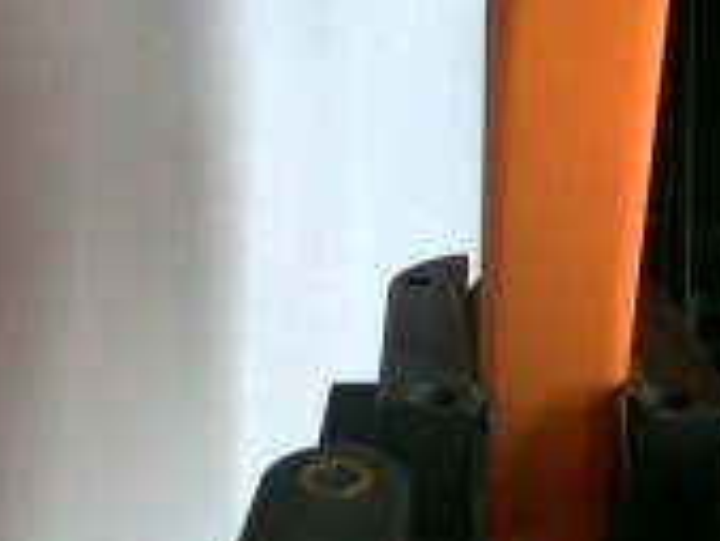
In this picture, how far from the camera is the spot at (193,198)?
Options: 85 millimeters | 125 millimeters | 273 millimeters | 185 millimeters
185 millimeters
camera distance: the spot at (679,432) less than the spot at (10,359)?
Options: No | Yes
Yes
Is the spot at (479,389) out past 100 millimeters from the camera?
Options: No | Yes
No
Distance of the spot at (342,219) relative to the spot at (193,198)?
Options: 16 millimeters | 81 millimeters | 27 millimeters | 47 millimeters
81 millimeters
